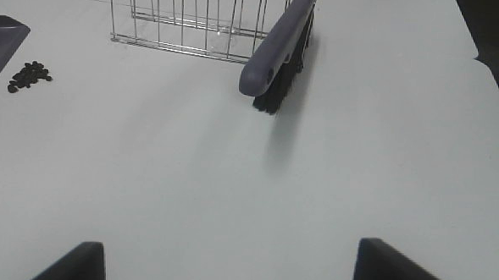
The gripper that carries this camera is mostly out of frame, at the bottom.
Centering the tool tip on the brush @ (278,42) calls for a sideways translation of 6 cm to the right.
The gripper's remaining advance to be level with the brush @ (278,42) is 37 cm.
